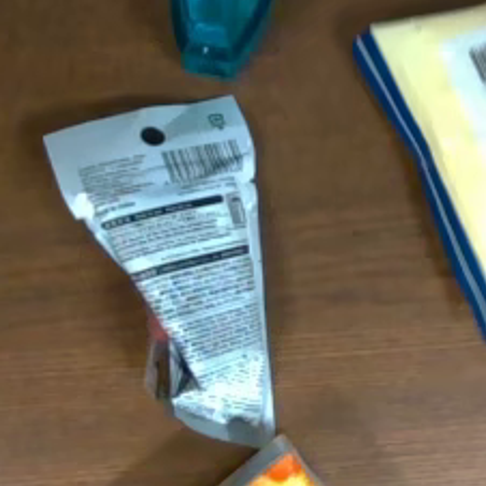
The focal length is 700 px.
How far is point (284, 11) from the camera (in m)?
0.299
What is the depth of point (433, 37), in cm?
28.5
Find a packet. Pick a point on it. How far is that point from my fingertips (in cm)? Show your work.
Where the fingertips would meet: at (278, 480), depth ≈ 9.5 cm
Packet: at (151, 164), depth ≈ 26.6 cm
Ahead = object depth - fingertip depth = 26.6 - 9.5 = 17.1 cm
Right of the fingertips ≈ -5.0 cm
Down from the fingertips ≈ -6.0 cm
Distance = sqrt(ahead^2 + right^2 + down^2) = sqrt(17.1^2 + (-5.0)^2 + (-6.0)^2) = 18.8 cm
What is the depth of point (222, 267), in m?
0.264
